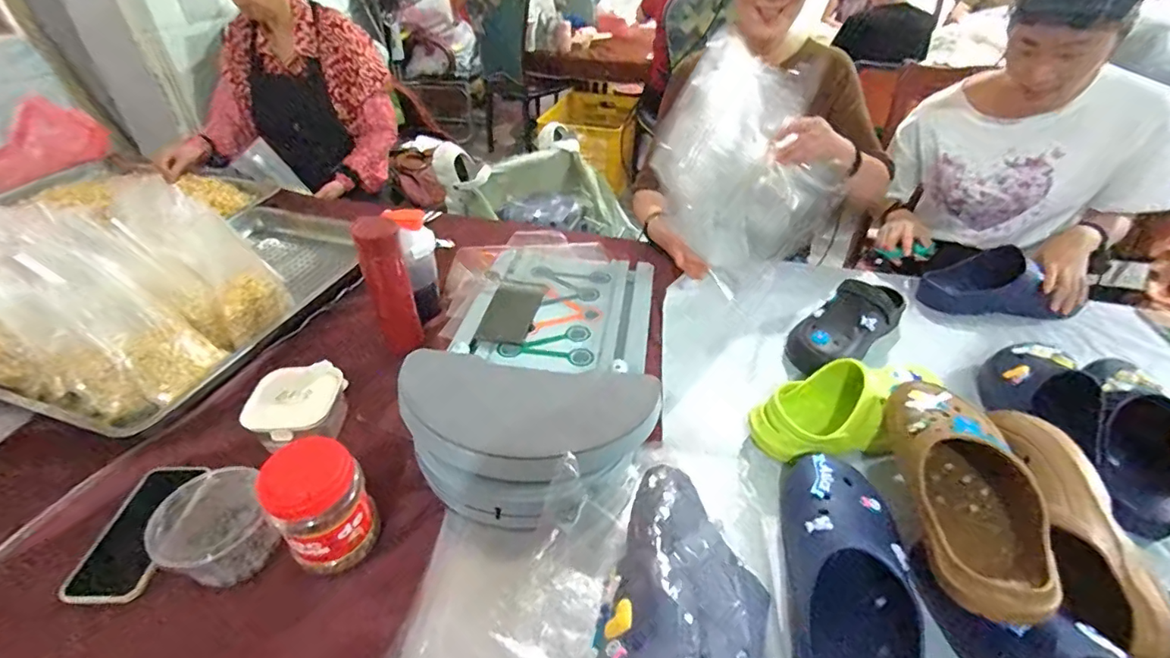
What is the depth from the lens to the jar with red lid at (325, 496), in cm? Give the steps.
Edges: (283, 445), (358, 563)
Physical span parallel to the image plane ~ 15.2 cm
Span in the image = sqrt((358 - 283)**2 + (563 - 445)**2) = 140 px
Focal length ~ 520 px
Depth = focal length * physical span / span in the image = 520 * 15.2 / 140 = 56.5 cm
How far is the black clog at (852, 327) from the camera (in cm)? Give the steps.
Edges: (801, 375), (894, 288)
Physical span parallel to the image plane ~ 21.1 cm
Span in the image = sqrt((894 - 801)**2 + (375 - 288)**2) = 127 px
Depth = focal length * physical span / span in the image = 520 * 21.1 / 127 = 86.4 cm
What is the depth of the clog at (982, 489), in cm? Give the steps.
Edges: (930, 382), (1019, 626)
Physical span parallel to the image plane ~ 27.9 cm
Span in the image = sqrt((1019 - 930)**2 + (626 - 382)**2) = 260 px
Depth = focal length * physical span / span in the image = 520 * 27.9 / 260 = 55.8 cm
